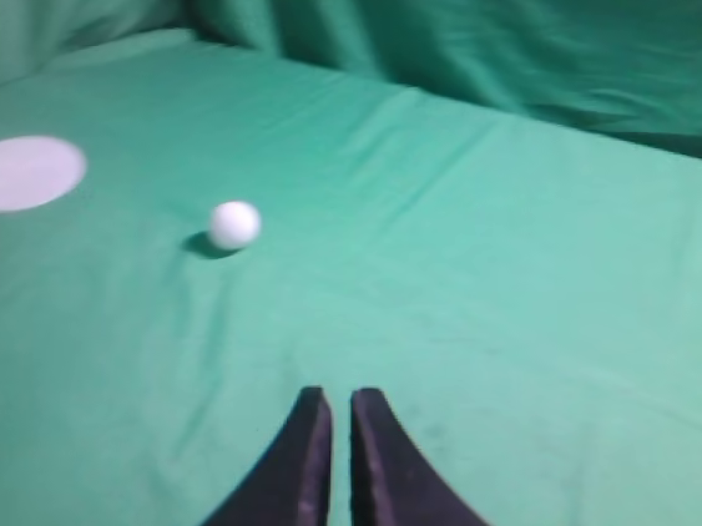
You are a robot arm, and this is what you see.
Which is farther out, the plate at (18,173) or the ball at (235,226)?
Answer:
The plate
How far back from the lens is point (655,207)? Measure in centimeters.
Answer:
56.5 centimeters
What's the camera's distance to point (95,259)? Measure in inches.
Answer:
20.1 inches
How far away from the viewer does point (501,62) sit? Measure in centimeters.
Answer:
73.5 centimeters
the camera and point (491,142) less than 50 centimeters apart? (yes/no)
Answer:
No
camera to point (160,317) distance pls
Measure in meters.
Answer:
0.457 meters
